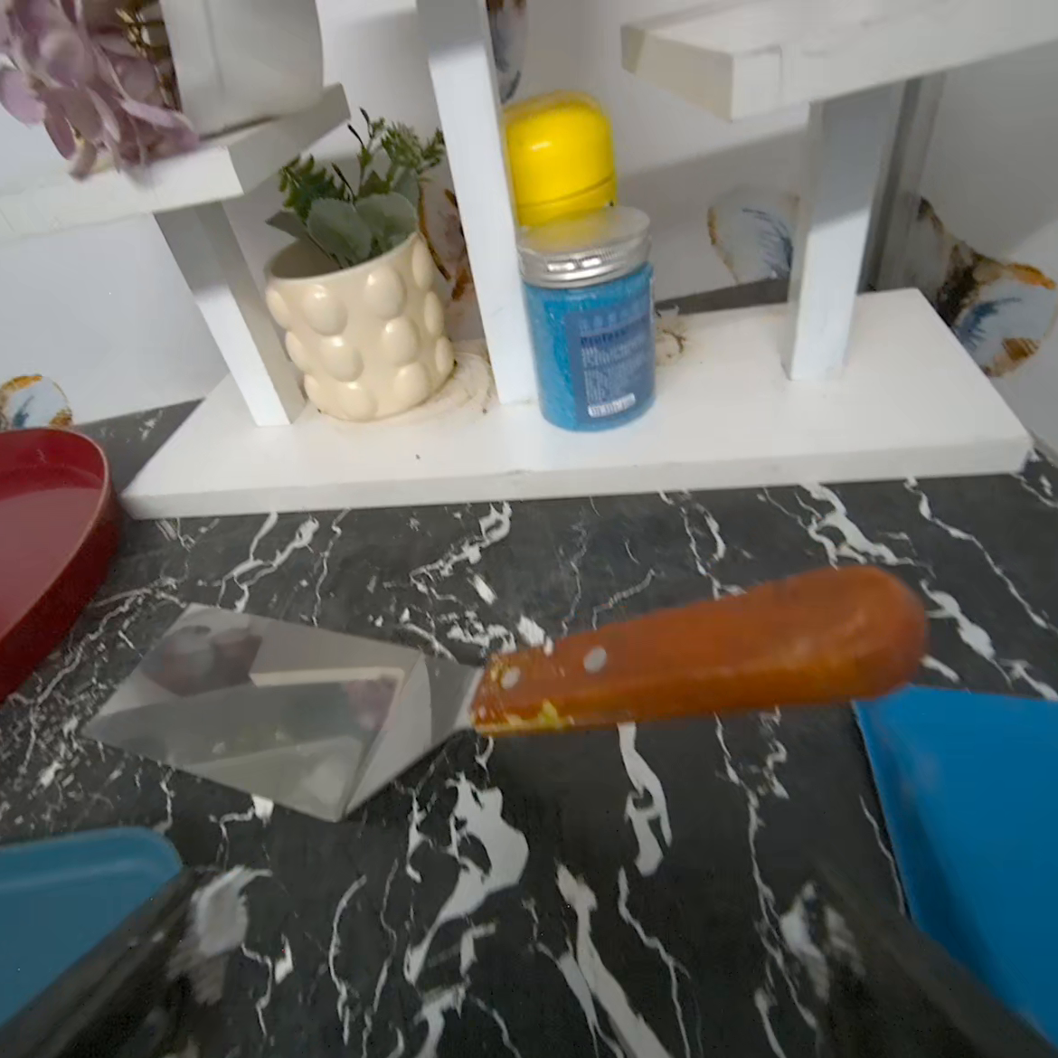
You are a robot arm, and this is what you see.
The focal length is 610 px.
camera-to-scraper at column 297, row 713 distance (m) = 0.250
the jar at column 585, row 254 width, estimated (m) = 0.059
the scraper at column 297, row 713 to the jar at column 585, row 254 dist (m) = 0.220
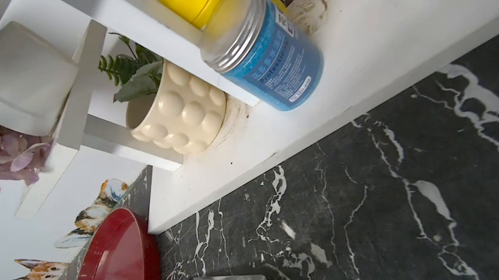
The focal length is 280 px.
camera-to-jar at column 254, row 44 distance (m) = 0.193
